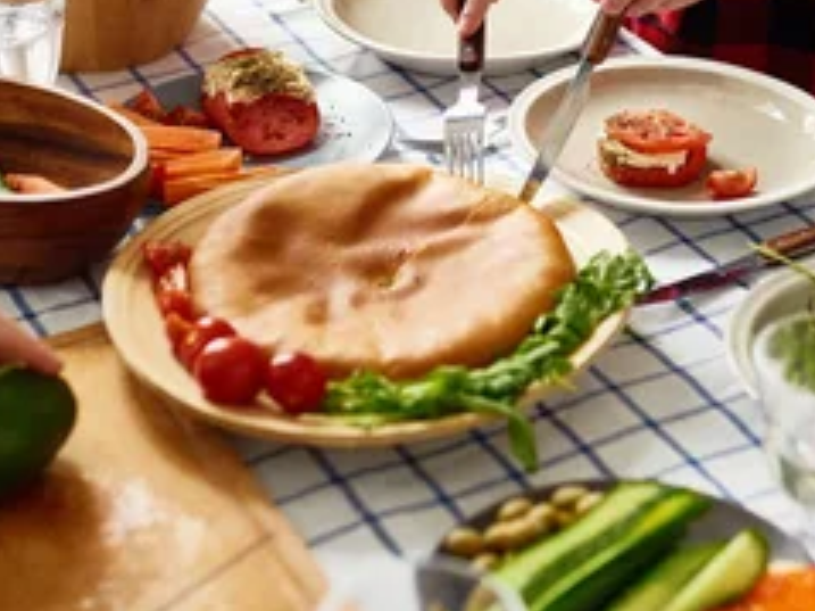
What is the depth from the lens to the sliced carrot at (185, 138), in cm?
169.5
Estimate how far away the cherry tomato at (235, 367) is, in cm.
134.6
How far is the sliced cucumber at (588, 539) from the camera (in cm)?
118.5
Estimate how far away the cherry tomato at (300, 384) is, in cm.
134.5
